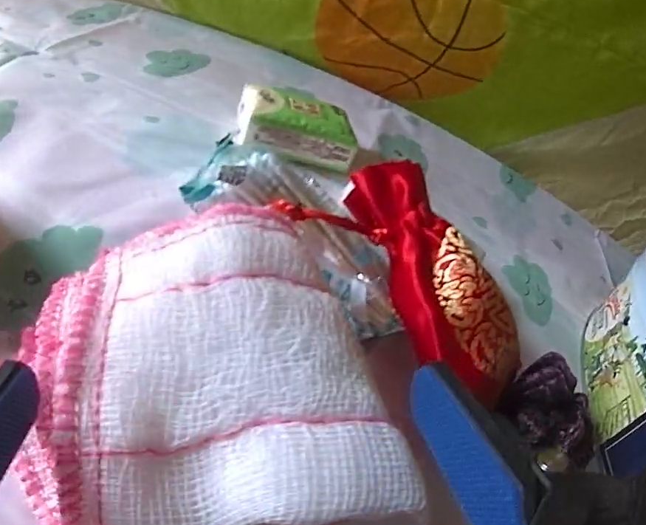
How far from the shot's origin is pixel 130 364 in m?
0.105

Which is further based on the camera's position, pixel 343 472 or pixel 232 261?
pixel 232 261

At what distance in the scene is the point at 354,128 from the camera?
1.097ft

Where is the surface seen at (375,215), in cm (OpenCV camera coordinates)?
(2.2, -1.9, 18.9)

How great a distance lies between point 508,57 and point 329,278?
0.263m

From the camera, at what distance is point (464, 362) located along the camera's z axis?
15.8 cm

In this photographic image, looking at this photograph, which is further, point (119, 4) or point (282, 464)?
point (119, 4)

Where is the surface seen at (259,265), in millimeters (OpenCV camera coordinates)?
(-19, 1, 134)

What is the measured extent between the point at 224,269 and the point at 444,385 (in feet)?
0.225

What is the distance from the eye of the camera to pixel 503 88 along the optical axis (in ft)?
1.118

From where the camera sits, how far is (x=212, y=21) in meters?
0.355

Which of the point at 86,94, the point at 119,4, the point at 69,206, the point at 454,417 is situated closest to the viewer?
the point at 454,417

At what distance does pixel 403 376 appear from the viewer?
0.615ft

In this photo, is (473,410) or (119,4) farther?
(119,4)

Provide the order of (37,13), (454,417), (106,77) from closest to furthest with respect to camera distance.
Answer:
(454,417) < (106,77) < (37,13)

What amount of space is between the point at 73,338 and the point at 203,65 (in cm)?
28.7

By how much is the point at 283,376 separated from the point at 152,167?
15.0cm

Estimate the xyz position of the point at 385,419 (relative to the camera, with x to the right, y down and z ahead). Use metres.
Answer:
(0.019, 0.043, 0.120)

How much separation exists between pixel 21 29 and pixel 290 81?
0.775 feet

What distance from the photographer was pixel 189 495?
9.5 cm

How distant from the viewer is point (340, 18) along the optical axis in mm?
325

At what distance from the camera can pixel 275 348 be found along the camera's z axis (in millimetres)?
117

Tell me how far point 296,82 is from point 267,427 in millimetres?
314
